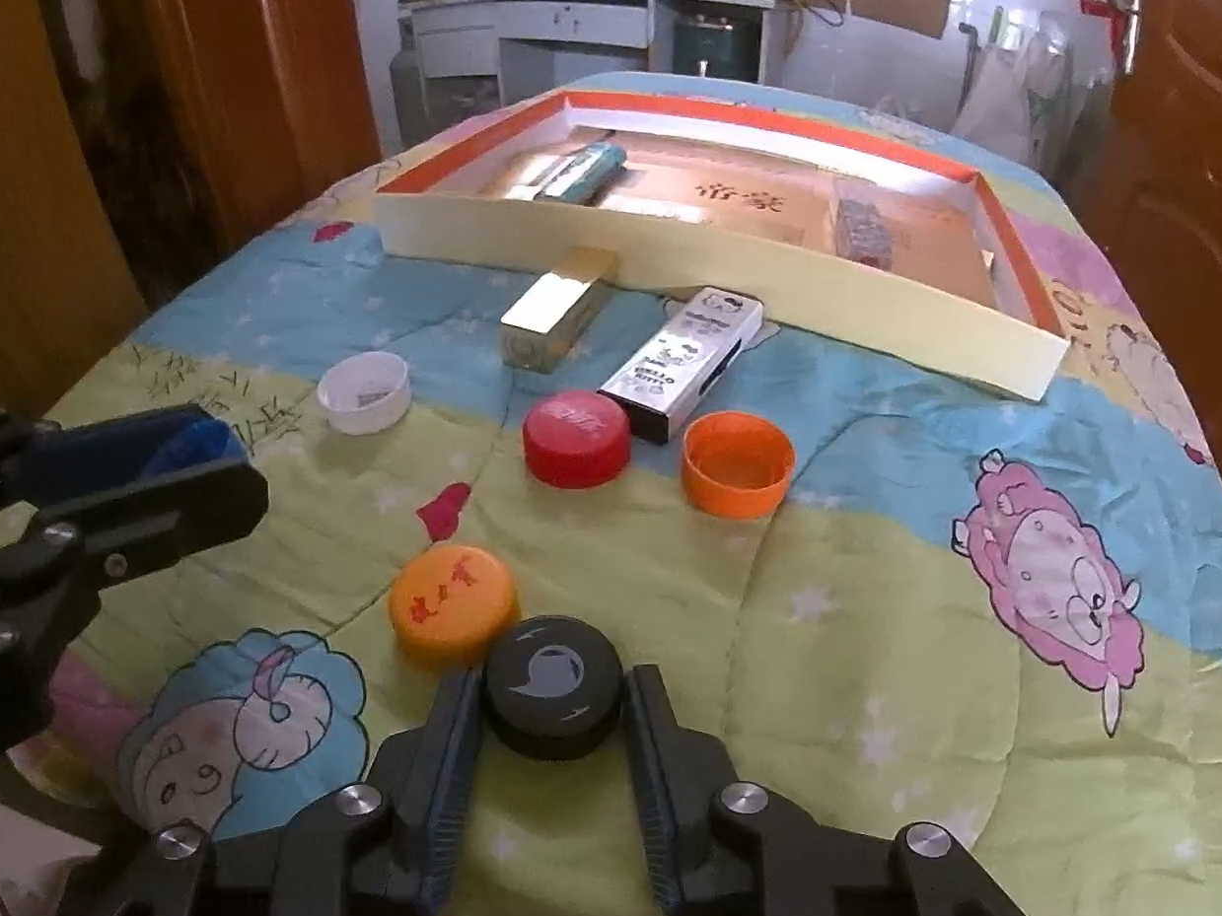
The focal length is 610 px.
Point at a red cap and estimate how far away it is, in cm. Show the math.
Pixel: (576, 438)
Edges: (523, 439), (631, 439)
Size in the image = 631 - 523 = 108 px
Actual size ≈ 2.9 cm
Distance = focal length · actual size / size in the image = 610 · 2.9 / 108 = 16.4 cm
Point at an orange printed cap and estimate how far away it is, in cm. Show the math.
Pixel: (453, 605)
Edges: (406, 656), (493, 555)
Size in the image = √((493 - 406)² + (656 - 555)²) = 133 px
Actual size ≈ 3.0 cm
Distance = focal length · actual size / size in the image = 610 · 3.0 / 133 = 13.8 cm
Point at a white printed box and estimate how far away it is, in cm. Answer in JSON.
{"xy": [684, 364], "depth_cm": 18.2}
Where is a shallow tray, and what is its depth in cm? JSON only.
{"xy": [717, 270], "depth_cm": 20.8}
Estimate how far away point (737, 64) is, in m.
1.33
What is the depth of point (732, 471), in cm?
16.2
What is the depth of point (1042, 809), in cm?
9.8
